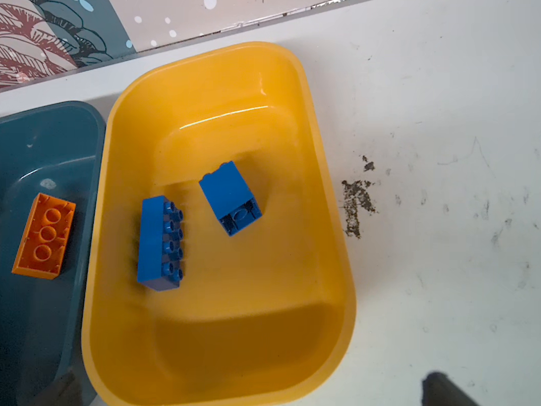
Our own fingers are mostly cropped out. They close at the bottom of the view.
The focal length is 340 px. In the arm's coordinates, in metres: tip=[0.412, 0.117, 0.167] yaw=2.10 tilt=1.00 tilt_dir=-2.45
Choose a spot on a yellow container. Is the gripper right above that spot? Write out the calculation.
Yellow container: pixel (235, 342)
Going straight down, the gripper lands at: (294, 393)
Gap right in the image ≈ -0.049 m
Gap up in the image ≈ 0.032 m
Image right, in the arm's axes = (cos(yaw), sin(yaw)) = (cos(2.10), sin(2.10)) = (-0.505, 0.863)
Image up, in the arm's axes = (-sin(yaw), cos(yaw)) = (-0.863, -0.505)
Move = gap right × image right + gap up × image up = -0.049 × (-0.505, 0.863) + 0.032 × (-0.863, -0.505) = (-0.003, -0.058) m
New position = tip + move = (0.412, 0.117) + (-0.003, -0.058) = (0.409, 0.059) m
Distance to move = √((-0.003)² + (-0.058)²) = 0.058 m
Lined up (within 0.02 m)? 0.058 ≥ 0.02, so no
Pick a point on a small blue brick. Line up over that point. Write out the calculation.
Small blue brick: pixel (160, 233)
Going straight down, the gripper lands at: (294, 393)
Gap right in the image ≈ -0.098 m
Gap up in the image ≈ 0.102 m
Image right, in the arm's axes = (cos(yaw), sin(yaw)) = (cos(2.10), sin(2.10)) = (-0.505, 0.863)
Image up, in the arm's axes = (-sin(yaw), cos(yaw)) = (-0.863, -0.505)
Move = gap right × image right + gap up × image up = -0.098 × (-0.505, 0.863) + 0.102 × (-0.863, -0.505) = (-0.039, -0.136) m
New position = tip + move = (0.412, 0.117) + (-0.039, -0.136) = (0.373, -0.019) m
Distance to move = √((-0.039)² + (-0.136)²) = 0.141 m
Already lined up (within 0.02 m)? 0.141 ≥ 0.02, so no
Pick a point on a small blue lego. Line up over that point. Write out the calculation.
Small blue lego: pixel (231, 199)
Going straight down, the gripper lands at: (294, 393)
Gap right in the image ≈ -0.041 m
Gap up in the image ≈ 0.120 m
Image right, in the arm's axes = (cos(yaw), sin(yaw)) = (cos(2.10), sin(2.10)) = (-0.505, 0.863)
Image up, in the arm's axes = (-sin(yaw), cos(yaw)) = (-0.863, -0.505)
Move = gap right × image right + gap up × image up = -0.041 × (-0.505, 0.863) + 0.120 × (-0.863, -0.505) = (-0.083, -0.096) m
New position = tip + move = (0.412, 0.117) + (-0.083, -0.096) = (0.329, 0.021) m
Distance to move = √((-0.083)² + (-0.096)²) = 0.127 m
Already lined up (within 0.02 m)? 0.127 ≥ 0.02, so no
